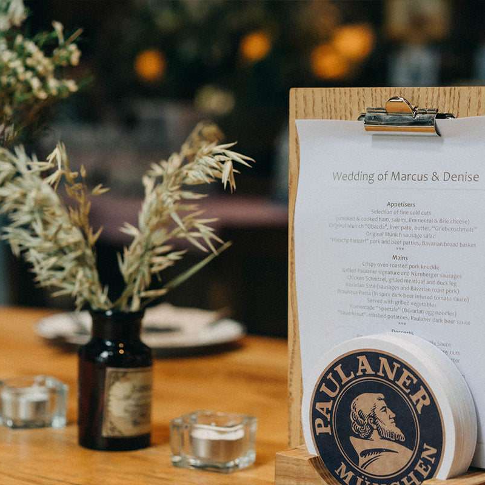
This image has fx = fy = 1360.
the glass votive holder at pixel <213, 441> span ... 56 mm
the white plate at pixel <152, 328> span ... 211 mm
the amber glass bottle vase at pixel <114, 384> span across ... 51 mm
point-to-point distance the paper menu at pixel <419, 255>–the glass votive holder at pixel <213, 441> ... 198 mm
real length of the amber glass bottle vase at pixel <114, 384> ... 95 mm
estimated 3D distance, the metal clip at pixel <402, 119> to the amber glass bottle vase at pixel <114, 384> ... 278 mm
